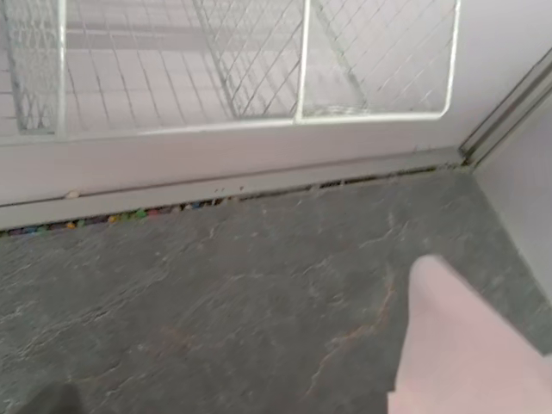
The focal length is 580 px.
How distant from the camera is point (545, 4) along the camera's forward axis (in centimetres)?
60.3

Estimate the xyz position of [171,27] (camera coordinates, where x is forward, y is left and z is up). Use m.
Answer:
(0.450, 0.082, 0.135)

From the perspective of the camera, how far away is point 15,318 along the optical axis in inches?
19.37

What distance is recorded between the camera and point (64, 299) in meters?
0.513

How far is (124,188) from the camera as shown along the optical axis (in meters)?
0.583

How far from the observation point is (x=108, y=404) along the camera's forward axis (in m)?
0.489

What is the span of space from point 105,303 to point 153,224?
86 millimetres

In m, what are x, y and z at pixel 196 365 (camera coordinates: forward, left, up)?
(0.531, 0.065, -0.120)

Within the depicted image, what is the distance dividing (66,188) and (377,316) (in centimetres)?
33.3

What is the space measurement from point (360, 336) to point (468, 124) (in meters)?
0.348

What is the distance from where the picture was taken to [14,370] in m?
0.474

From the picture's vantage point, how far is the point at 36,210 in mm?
541

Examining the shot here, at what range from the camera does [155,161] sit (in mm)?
572

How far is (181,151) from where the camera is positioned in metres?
0.576

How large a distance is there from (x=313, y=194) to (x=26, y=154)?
31.5 cm

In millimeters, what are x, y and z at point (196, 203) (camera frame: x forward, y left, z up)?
(612, 79, 8)
